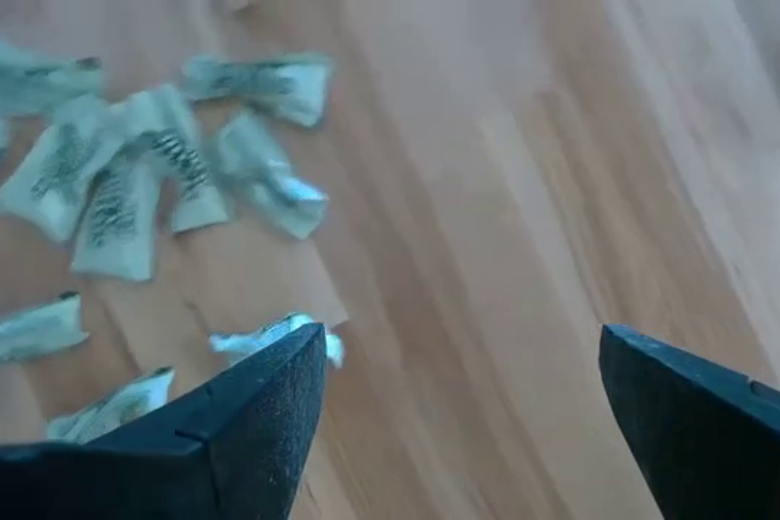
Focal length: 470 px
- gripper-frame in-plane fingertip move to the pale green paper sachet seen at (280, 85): 7 cm to the left, 6 cm up
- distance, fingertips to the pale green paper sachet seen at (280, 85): 15 cm
